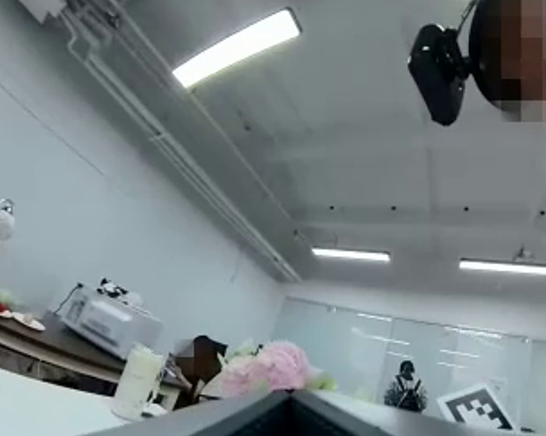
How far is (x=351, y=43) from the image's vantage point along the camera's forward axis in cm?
222.5

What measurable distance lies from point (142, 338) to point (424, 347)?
3957 mm

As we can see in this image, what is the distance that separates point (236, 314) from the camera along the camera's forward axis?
4185mm

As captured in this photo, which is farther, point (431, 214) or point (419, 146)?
point (431, 214)

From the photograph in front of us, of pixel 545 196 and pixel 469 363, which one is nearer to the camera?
pixel 545 196

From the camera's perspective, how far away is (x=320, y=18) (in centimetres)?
212.9

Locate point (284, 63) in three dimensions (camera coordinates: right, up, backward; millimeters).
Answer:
(101, 1584, -2657)

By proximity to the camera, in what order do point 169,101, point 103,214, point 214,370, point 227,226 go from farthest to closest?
point 227,226 > point 169,101 > point 103,214 > point 214,370

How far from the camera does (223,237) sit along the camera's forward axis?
4.131 m

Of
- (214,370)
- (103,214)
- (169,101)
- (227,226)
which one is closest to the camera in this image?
(214,370)

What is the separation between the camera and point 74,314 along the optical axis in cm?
110.5

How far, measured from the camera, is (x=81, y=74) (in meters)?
2.516

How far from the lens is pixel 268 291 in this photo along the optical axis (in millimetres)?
4883

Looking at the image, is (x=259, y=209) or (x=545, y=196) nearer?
(x=545, y=196)

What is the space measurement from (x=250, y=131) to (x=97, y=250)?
7.819ft

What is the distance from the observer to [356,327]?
4.153 m

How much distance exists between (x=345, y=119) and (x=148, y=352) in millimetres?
2987

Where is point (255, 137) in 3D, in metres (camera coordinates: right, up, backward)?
(-0.237, 1.107, -3.718)

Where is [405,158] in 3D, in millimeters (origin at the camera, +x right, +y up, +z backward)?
(1549, 741, -3033)

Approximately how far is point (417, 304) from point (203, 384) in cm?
351.1

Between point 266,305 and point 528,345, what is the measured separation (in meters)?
4.356

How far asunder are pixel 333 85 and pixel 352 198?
1.824m

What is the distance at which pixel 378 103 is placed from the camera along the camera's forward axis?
262.2 cm
